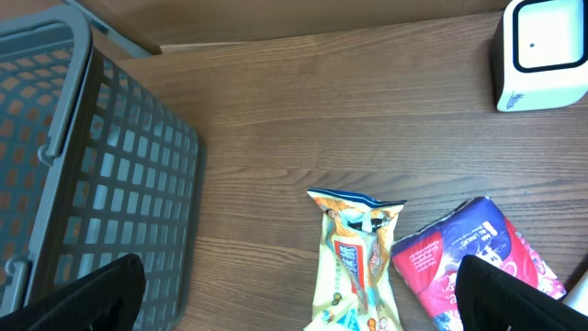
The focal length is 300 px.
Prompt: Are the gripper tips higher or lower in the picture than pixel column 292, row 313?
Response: In the picture, the gripper tips appear higher than pixel column 292, row 313.

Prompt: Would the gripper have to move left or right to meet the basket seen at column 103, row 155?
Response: Left!

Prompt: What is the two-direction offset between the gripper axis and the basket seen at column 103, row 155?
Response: To line the gripper up with the basket seen at column 103, row 155 in its own frame, it should move 21.0 cm left and 6.1 cm down.

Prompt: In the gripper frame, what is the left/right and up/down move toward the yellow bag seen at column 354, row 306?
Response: It's 7.7 cm right and 26.2 cm down in the gripper's frame.

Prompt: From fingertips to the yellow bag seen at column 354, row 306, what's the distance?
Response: Close to 33.6 cm.

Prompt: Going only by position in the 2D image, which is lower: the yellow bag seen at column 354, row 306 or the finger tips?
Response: The yellow bag seen at column 354, row 306 is lower in the 2D image.

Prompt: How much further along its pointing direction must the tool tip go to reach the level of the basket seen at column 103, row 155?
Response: That'd be 22.6 cm.

